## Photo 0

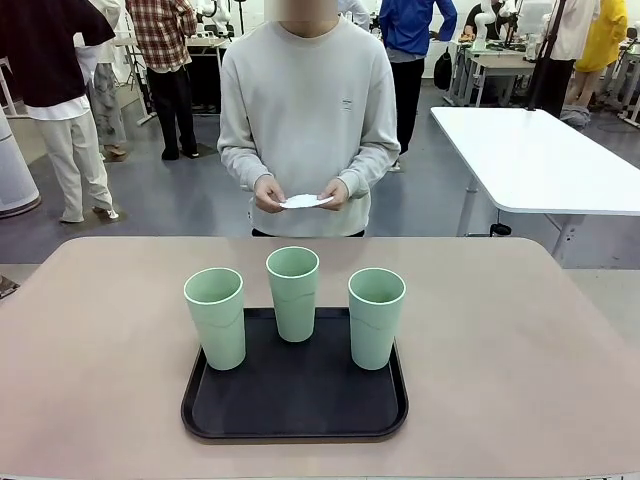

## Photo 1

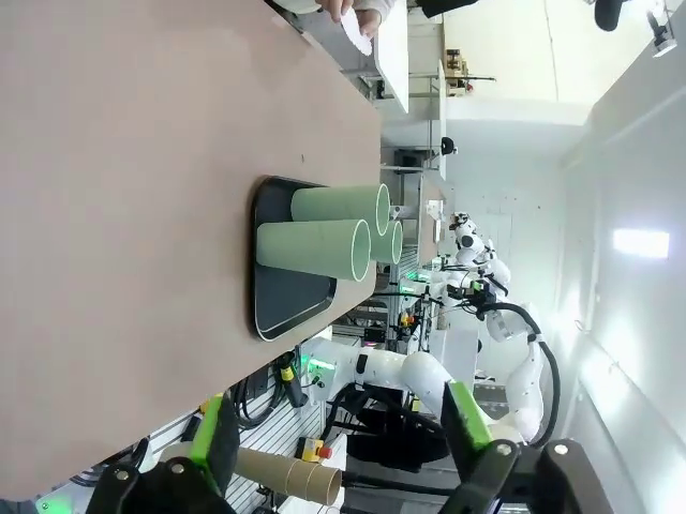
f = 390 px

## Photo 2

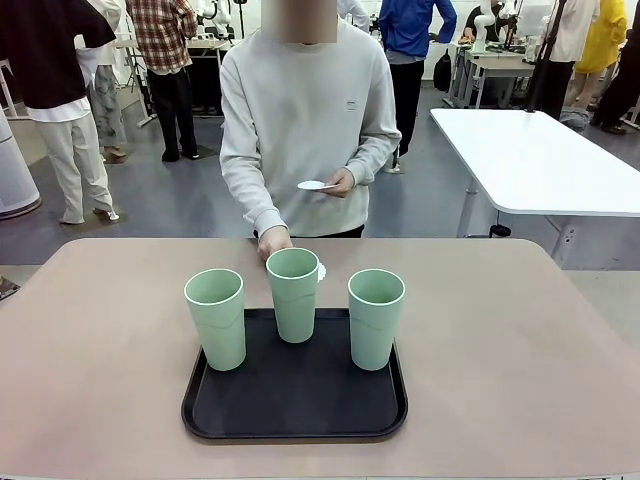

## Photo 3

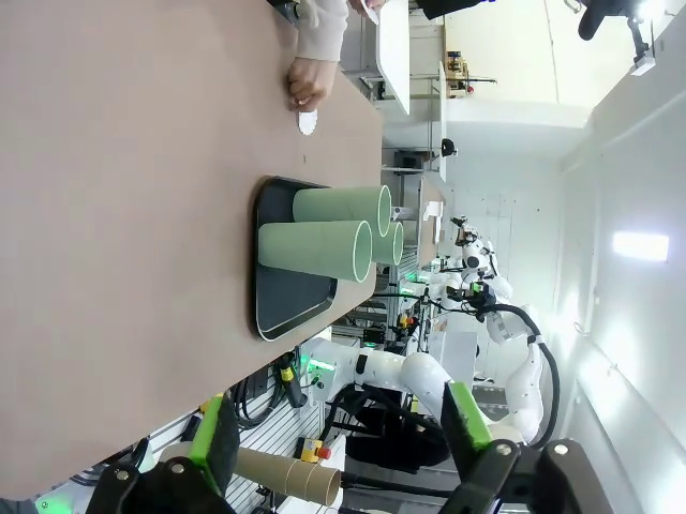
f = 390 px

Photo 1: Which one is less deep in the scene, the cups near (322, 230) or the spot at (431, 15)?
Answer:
cups near (322, 230)
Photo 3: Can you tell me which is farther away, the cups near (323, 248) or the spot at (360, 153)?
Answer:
spot at (360, 153)
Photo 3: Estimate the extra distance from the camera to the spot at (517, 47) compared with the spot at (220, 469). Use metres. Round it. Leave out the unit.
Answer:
4.07
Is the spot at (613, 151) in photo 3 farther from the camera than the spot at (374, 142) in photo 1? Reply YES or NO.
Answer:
YES
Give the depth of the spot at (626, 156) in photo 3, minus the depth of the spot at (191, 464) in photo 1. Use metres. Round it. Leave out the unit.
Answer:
2.80
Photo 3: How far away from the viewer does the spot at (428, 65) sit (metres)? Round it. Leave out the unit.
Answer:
3.80
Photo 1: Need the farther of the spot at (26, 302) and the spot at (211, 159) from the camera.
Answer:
spot at (211, 159)
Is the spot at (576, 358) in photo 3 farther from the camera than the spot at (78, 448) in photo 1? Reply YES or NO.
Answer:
YES
